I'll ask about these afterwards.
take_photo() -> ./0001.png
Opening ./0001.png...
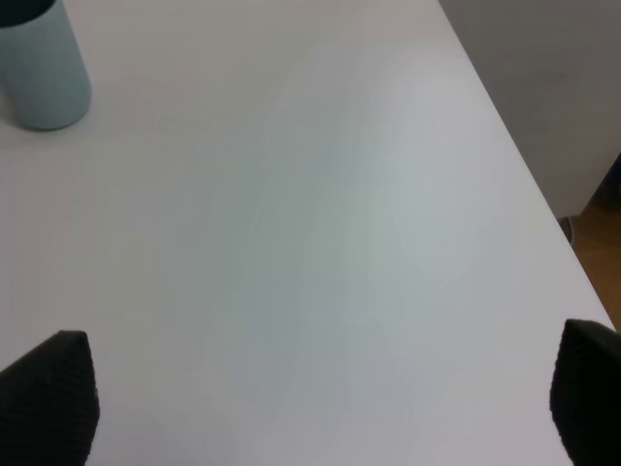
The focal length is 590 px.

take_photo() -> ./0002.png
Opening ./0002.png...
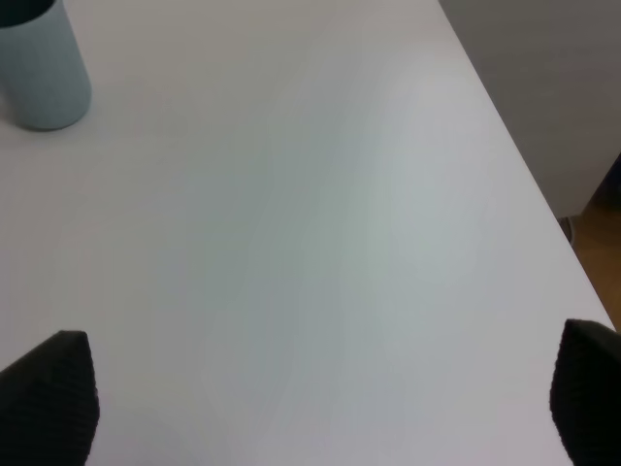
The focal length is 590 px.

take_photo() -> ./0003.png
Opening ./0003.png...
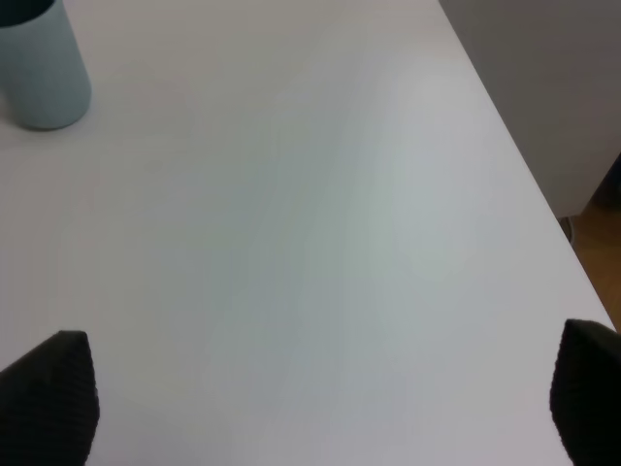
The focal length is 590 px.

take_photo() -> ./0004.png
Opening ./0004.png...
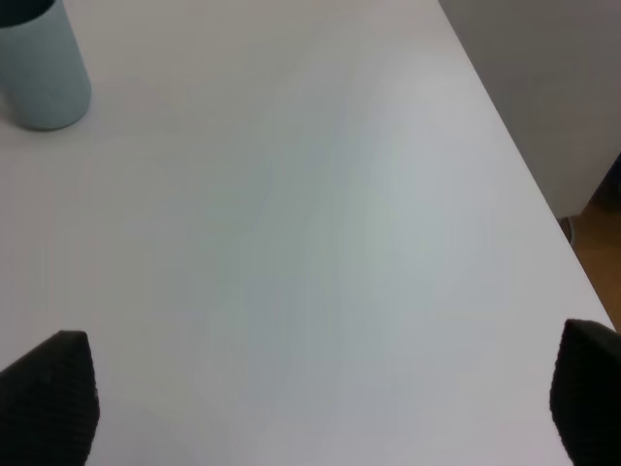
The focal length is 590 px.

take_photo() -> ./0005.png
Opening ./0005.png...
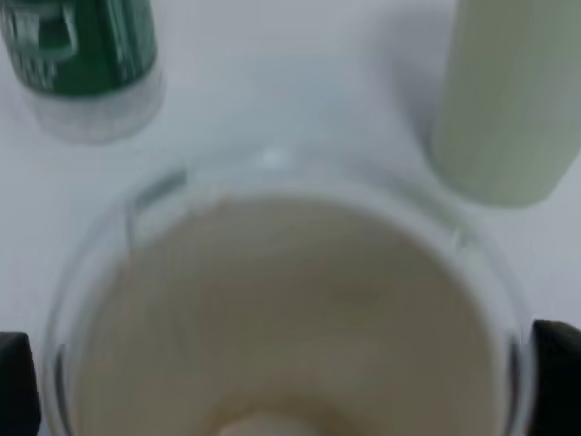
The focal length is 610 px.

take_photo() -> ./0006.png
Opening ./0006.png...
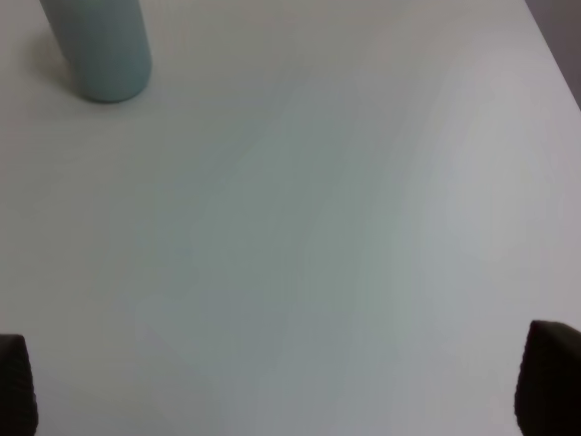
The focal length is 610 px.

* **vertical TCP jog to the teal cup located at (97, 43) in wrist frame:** up by 2.9 cm
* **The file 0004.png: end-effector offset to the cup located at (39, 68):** left by 18.3 cm, up by 1.9 cm and forward by 33.4 cm
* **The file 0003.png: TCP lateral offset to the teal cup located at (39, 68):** left by 18.3 cm
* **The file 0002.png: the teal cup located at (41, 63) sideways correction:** left by 18.0 cm
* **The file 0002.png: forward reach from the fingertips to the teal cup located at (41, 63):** 33.4 cm
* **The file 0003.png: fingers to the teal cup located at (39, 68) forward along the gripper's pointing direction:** 33.5 cm
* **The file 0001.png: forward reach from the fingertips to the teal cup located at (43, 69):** 33.6 cm
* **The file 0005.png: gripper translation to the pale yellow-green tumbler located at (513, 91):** right by 8.2 cm, up by 3.8 cm and forward by 10.3 cm
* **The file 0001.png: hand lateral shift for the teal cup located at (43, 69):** left by 18.1 cm
